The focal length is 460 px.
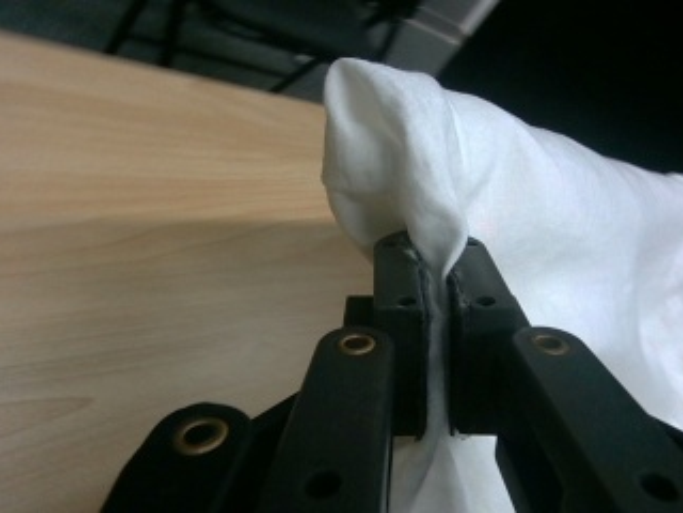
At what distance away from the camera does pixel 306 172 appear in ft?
1.031

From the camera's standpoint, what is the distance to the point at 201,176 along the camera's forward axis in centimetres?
26.5

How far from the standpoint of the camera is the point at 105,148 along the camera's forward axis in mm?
243

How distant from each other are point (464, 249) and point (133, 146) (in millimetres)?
208

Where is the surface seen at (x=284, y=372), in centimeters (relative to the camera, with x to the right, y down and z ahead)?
(-2.6, 5.5, 22.1)

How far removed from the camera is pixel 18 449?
0.159 metres

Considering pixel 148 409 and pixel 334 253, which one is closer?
pixel 148 409

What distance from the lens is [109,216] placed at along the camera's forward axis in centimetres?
22.3

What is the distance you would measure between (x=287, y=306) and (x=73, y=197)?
4.29 inches

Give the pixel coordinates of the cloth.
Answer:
[526,201]

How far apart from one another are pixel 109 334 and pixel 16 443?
4.7 cm

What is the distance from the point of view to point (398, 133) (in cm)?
11.0

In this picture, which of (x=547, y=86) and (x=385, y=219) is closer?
(x=385, y=219)

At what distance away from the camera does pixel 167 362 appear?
0.648ft

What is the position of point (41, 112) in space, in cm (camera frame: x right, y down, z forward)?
(-14.4, -7.0, 23.6)

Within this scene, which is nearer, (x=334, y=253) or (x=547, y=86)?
(x=334, y=253)

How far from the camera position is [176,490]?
0.165ft

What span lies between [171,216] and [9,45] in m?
0.120
